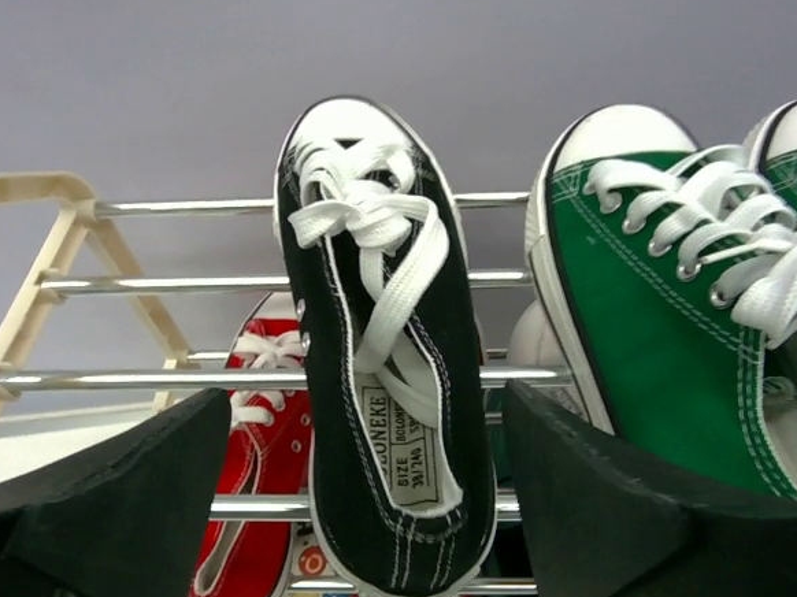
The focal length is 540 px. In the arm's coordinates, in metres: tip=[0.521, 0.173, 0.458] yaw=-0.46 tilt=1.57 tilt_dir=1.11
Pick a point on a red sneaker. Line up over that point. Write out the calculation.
Red sneaker: pixel (241, 574)
Going straight down, the gripper lands at: (367, 414)
Offset right in the picture: about -0.084 m
Offset up in the picture: about 0.003 m
Picture right, in the arm's axes = (cos(yaw), sin(yaw)) = (cos(-0.46), sin(-0.46)) = (0.896, -0.444)
Picture up, in the arm's axes = (-sin(yaw), cos(yaw)) = (0.444, 0.896)
Move = offset right * picture right + offset up * picture up = -0.084 * (0.896, -0.444) + 0.003 * (0.444, 0.896) = (-0.074, 0.040) m
New position = tip + move = (0.521, 0.173) + (-0.074, 0.040) = (0.447, 0.213) m
Distance to move = sqrt((-0.074)^2 + 0.040^2) = 0.084 m
Lined up to begin with (within 0.02 m)? 0.084 >= 0.02, so no
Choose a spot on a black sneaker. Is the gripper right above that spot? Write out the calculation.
Black sneaker: pixel (367, 218)
Going straight down, the gripper lands at: (367, 414)
Offset right in the picture: about 0.002 m
Offset up in the picture: about 0.055 m
Picture right, in the arm's axes = (cos(yaw), sin(yaw)) = (cos(-0.46), sin(-0.46)) = (0.896, -0.444)
Picture up, in the arm's axes = (-sin(yaw), cos(yaw)) = (0.444, 0.896)
Move = offset right * picture right + offset up * picture up = 0.002 * (0.896, -0.444) + 0.055 * (0.444, 0.896) = (0.026, 0.048) m
New position = tip + move = (0.521, 0.173) + (0.026, 0.048) = (0.547, 0.221) m
Distance to move = sqrt(0.026^2 + 0.048^2) = 0.055 m
Lined up (within 0.02 m)? 0.055 >= 0.02, so no
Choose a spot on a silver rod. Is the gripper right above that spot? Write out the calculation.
Silver rod: pixel (542, 377)
Going straight down, the gripper lands at: (367, 414)
Offset right in the picture: about 0.070 m
Offset up in the picture: about 0.053 m
Picture right, in the arm's axes = (cos(yaw), sin(yaw)) = (cos(-0.46), sin(-0.46)) = (0.896, -0.444)
Picture up, in the arm's axes = (-sin(yaw), cos(yaw)) = (0.444, 0.896)
Move = offset right * picture right + offset up * picture up = 0.070 * (0.896, -0.444) + 0.053 * (0.444, 0.896) = (0.086, 0.016) m
New position = tip + move = (0.521, 0.173) + (0.086, 0.016) = (0.607, 0.189) m
Distance to move = sqrt(0.086^2 + 0.016^2) = 0.087 m
Lined up (within 0.02 m)? 0.087 >= 0.02, so no
